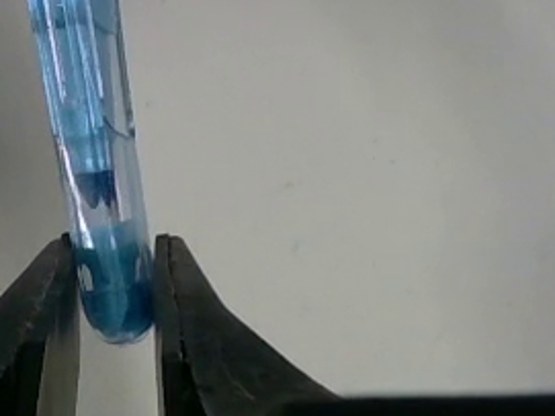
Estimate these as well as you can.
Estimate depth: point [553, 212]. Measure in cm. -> 38.3 cm
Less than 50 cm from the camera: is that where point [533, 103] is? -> yes
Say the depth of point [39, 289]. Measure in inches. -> 4.3 in
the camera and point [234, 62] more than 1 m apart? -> no
